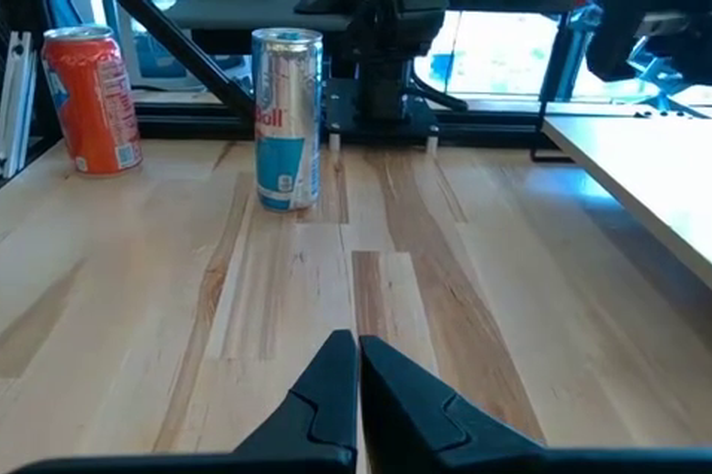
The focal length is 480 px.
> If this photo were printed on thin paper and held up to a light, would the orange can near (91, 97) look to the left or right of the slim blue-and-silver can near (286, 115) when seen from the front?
left
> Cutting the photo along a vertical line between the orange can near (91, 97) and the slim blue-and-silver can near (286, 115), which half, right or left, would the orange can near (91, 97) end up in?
left
